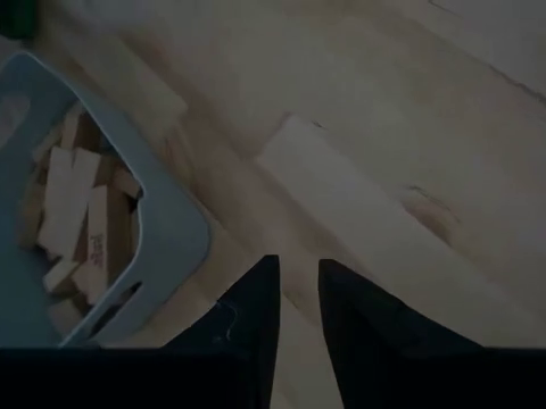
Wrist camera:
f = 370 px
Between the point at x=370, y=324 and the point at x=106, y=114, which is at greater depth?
the point at x=106, y=114

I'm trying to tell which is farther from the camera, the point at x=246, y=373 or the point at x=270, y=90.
the point at x=270, y=90

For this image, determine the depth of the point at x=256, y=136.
0.267m

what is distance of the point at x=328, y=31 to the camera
0.255m

